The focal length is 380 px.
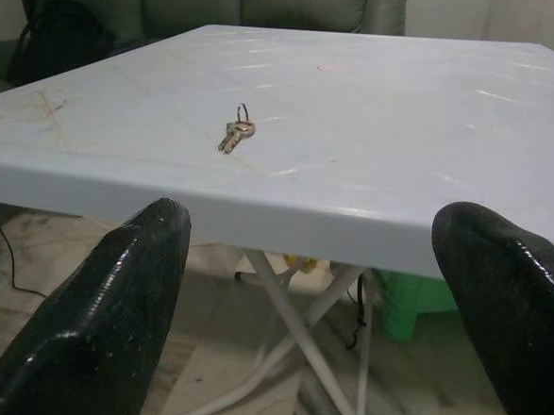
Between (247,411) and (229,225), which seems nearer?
(229,225)

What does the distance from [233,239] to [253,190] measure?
1.39 inches

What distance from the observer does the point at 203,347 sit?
39.78 inches

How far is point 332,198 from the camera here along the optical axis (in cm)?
24.8

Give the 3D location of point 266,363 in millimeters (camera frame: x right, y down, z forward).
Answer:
(-19, 281, 695)

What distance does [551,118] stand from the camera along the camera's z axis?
0.38 metres

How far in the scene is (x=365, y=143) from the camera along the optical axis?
32.4cm

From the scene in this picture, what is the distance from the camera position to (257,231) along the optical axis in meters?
0.25

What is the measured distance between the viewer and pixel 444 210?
0.325 feet

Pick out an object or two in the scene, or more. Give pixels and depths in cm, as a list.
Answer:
- keys [237, 134]: 33.1 cm

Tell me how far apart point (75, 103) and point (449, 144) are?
1.268 feet

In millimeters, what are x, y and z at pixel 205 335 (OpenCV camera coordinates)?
(-194, 345, 1042)

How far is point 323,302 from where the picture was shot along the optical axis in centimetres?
56.0

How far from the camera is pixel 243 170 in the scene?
28.2cm

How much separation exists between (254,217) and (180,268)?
5.99 inches

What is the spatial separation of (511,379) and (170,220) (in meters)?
0.08

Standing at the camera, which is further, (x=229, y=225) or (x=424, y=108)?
(x=424, y=108)

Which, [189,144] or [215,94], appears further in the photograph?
[215,94]
